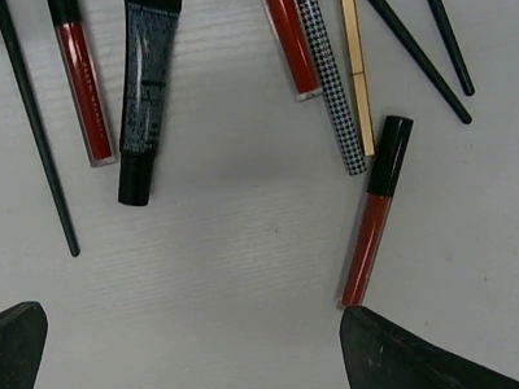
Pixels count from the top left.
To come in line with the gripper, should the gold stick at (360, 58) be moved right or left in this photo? Left.
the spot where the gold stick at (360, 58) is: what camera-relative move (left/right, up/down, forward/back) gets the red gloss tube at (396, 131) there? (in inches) Left by 0.8 inches / up by 1.2 inches / back by 0.3 inches.
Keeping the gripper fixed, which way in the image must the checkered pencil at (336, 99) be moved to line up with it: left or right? Left.
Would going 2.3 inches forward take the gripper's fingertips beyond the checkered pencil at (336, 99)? No.
